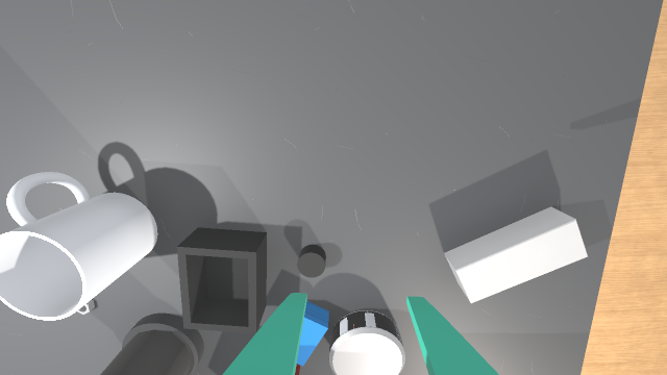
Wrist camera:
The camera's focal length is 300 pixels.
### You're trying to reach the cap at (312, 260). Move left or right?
Left, that's it.

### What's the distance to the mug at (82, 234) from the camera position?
Approximately 24.7 centimeters.

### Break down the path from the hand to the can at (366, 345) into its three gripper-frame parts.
Head 2.1 centimeters to the right, 16.6 centimeters down and 14.3 centimeters forward.

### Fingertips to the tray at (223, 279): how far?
24.8 centimeters in a straight line.

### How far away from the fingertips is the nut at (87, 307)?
Around 37.4 centimeters to the nut at (87, 307).

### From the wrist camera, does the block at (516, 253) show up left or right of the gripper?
Should be right.

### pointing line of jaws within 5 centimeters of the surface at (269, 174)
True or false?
false

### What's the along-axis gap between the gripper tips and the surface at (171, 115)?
17.7 centimeters.

